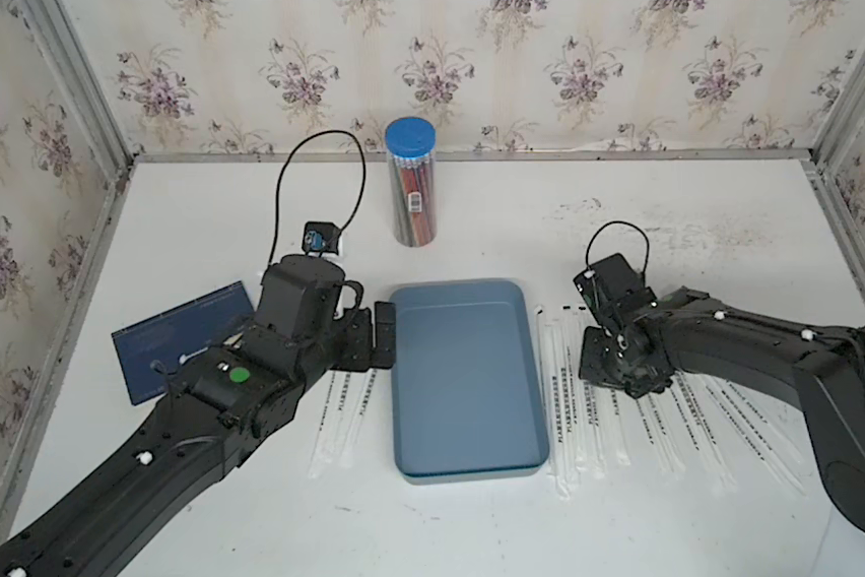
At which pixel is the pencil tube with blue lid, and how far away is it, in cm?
(411, 141), 97.8 cm
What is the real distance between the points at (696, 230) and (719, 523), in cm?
44.2
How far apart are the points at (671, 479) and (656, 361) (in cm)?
25.4
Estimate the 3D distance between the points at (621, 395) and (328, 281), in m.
0.502
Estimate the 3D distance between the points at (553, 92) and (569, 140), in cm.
10.8
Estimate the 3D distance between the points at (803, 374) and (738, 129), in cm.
82.9
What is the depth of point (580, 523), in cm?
86.2
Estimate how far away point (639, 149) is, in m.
1.274
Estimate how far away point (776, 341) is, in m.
0.579
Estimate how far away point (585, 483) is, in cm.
88.7
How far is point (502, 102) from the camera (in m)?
1.208
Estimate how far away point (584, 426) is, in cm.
92.8
